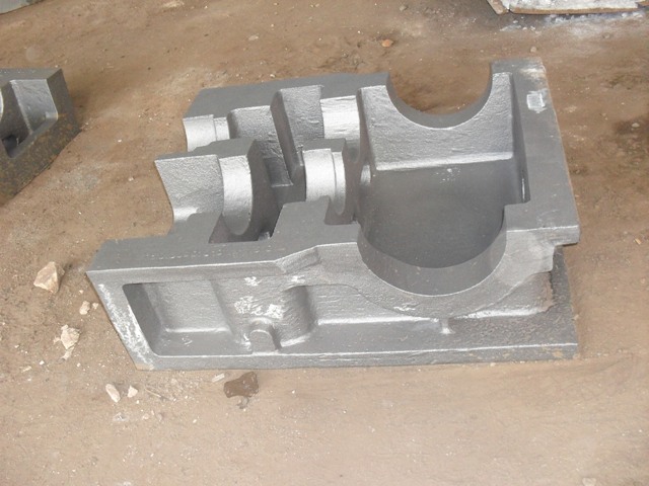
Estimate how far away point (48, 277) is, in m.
1.952
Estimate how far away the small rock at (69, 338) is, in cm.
178.8
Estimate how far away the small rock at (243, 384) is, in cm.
155.7
